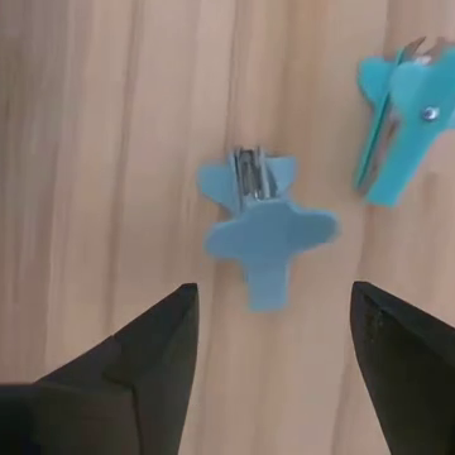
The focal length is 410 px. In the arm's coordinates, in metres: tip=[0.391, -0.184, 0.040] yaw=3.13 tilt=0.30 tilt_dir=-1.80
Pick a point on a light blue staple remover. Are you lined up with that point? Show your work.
Light blue staple remover: pixel (426, 96)
Spot straight below the gripper: (268, 284)
Gap right in the picture: about 0.044 m
Gap up in the picture: about 0.058 m
Picture right, in the arm's axes = (cos(yaw), sin(yaw)) = (cos(3.13), sin(3.13)) = (-1.000, 0.012)
Picture up, in the arm's axes = (-sin(yaw), cos(yaw)) = (-0.012, -1.000)
Move = gap right * picture right + gap up * picture up = 0.044 * (-1.000, 0.012) + 0.058 * (-0.012, -1.000) = (-0.045, -0.057) m
Target = tip + move = (0.391, -0.184) + (-0.045, -0.057) = (0.346, -0.241) m
Distance to move = sqrt((-0.045)^2 + (-0.057)^2) = 0.073 m
Lined up (within 0.02 m)? 0.073 >= 0.02, so no
